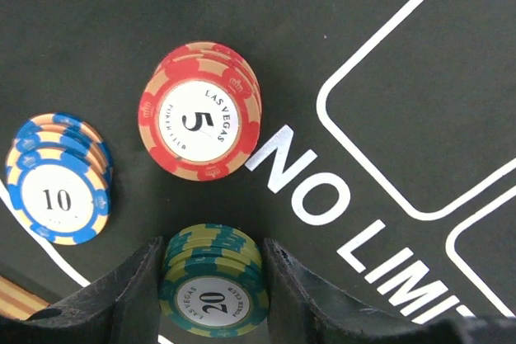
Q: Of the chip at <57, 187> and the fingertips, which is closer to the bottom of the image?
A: The fingertips
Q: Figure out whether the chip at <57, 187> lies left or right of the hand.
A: Left
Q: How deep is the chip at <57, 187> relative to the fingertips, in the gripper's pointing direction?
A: Approximately 0.013 meters
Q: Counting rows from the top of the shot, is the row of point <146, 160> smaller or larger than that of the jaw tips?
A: Smaller
